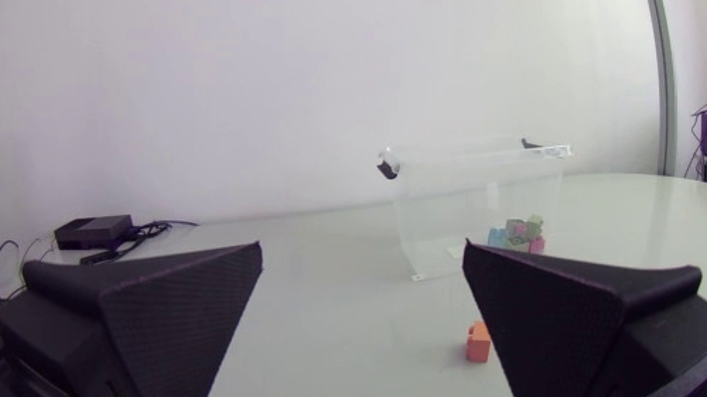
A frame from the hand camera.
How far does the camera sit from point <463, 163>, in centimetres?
Depth: 40.5 centimetres.

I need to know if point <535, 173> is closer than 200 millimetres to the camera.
no

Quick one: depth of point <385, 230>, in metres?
0.656 metres, roughly.

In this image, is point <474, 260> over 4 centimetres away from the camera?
yes

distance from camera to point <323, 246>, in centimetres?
I'd say 61.2 centimetres.

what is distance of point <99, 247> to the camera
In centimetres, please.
Its depth is about 62.3 centimetres.

